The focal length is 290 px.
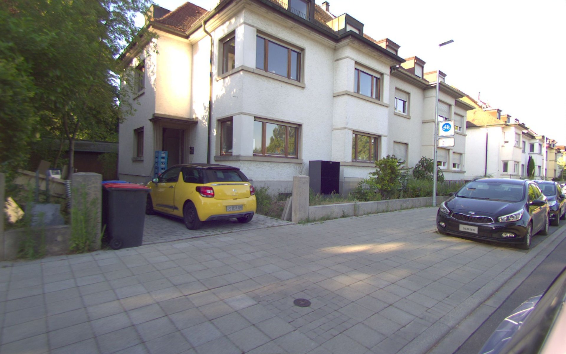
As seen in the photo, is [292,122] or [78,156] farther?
[78,156]

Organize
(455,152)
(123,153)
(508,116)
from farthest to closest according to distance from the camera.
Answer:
(508,116), (455,152), (123,153)

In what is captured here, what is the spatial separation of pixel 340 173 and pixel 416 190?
12.1 feet

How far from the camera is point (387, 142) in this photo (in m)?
15.0

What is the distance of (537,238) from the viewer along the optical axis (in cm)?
714

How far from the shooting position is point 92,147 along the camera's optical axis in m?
20.2

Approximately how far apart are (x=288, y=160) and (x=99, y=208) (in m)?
7.61

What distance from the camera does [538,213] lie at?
6.70m

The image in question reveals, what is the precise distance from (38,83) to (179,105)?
7204 mm

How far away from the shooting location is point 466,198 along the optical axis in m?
6.87

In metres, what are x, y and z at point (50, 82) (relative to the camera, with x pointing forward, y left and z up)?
(5.99, 4.68, 1.80)

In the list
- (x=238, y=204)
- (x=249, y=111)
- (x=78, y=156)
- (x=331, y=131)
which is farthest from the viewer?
(x=78, y=156)

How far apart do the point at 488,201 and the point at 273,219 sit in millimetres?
5070

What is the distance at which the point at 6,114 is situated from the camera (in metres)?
4.20

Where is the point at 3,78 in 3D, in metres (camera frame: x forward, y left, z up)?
(4.19, 3.95, 1.30)

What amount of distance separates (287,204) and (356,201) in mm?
2632

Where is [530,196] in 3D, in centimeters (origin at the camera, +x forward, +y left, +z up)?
(664, -571, -50)

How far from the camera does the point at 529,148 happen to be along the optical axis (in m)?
40.5

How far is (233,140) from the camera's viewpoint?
1044cm

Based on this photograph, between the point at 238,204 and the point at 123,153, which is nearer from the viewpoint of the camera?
the point at 238,204

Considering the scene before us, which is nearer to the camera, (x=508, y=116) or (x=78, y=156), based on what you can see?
(x=78, y=156)

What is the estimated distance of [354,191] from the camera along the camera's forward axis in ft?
36.8

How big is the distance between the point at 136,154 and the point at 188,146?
3614 mm
